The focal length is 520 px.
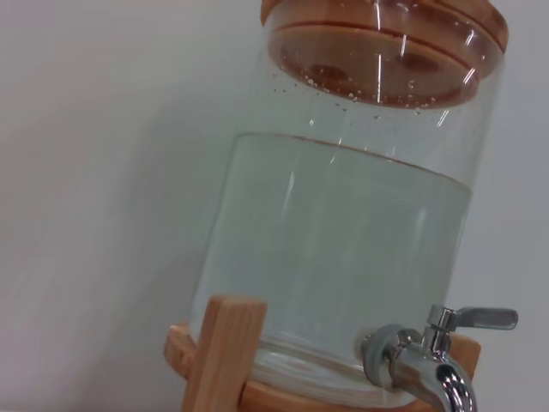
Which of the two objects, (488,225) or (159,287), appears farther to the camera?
(488,225)

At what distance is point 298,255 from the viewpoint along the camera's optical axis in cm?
27.3

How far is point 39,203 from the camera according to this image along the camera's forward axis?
398 millimetres

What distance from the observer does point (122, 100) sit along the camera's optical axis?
1.350 ft

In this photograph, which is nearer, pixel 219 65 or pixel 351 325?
pixel 351 325

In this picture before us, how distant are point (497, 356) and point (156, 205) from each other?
46.0 centimetres

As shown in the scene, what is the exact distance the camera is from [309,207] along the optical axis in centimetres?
27.0

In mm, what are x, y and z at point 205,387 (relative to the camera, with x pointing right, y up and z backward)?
(-28, -80, -235)

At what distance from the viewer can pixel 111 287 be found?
1.380 ft

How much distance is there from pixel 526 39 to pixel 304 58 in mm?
390

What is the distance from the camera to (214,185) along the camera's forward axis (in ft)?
1.448

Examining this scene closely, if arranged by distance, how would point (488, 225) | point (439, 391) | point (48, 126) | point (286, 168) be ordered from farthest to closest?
point (488, 225) → point (48, 126) → point (286, 168) → point (439, 391)

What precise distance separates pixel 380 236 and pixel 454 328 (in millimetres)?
56

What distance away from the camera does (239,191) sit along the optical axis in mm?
293

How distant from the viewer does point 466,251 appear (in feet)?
1.959

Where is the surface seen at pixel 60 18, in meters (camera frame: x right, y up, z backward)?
(-0.156, 0.143, -0.396)

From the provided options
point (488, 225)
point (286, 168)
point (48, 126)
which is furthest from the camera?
point (488, 225)

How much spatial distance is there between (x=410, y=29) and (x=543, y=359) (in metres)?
0.562

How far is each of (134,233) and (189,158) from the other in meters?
0.076

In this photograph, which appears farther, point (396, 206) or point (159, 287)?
point (159, 287)

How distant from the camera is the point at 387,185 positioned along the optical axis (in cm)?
26.8

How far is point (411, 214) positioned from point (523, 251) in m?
0.434

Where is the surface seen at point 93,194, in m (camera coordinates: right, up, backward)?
(-0.137, 0.011, -0.410)
